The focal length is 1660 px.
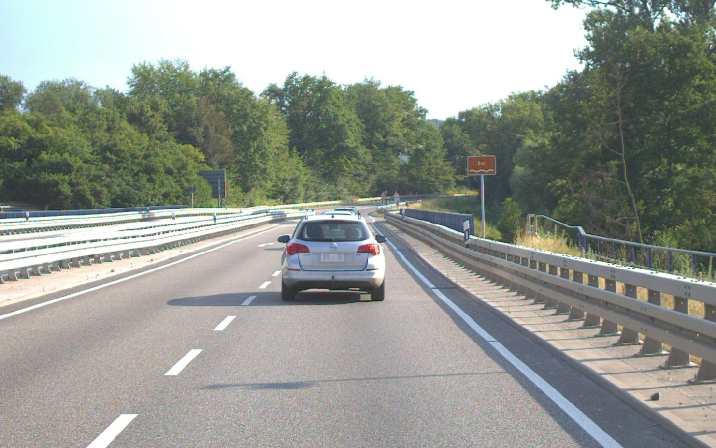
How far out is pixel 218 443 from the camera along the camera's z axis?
38.4 feet

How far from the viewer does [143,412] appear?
13513mm

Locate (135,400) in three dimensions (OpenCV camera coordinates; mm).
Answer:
(-1939, 1523, 14400)

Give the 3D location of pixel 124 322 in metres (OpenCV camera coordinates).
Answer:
(-3.42, 1.44, 24.32)

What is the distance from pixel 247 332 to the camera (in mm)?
22185

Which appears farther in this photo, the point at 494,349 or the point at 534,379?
the point at 494,349

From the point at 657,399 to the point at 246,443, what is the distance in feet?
12.6

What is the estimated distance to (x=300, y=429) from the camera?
12412 mm

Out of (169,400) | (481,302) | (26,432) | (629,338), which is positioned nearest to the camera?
(26,432)

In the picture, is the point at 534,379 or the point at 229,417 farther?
the point at 534,379

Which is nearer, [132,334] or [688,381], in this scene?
[688,381]

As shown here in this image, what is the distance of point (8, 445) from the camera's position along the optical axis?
11.8 meters

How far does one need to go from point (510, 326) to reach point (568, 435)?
37.1 feet

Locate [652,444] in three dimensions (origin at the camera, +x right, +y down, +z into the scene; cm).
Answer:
(207, 153, 1162)

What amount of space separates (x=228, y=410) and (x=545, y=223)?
42.5 m

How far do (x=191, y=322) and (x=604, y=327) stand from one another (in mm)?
6719

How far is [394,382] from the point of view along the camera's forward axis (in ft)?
52.1

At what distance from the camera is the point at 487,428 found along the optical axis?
40.9 ft

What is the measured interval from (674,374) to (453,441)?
174 inches

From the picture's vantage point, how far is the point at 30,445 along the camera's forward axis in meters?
11.6

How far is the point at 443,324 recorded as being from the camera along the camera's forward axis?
24.0 metres

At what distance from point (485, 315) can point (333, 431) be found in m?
13.7

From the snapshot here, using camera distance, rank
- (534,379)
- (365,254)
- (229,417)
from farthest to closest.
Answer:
(365,254), (534,379), (229,417)
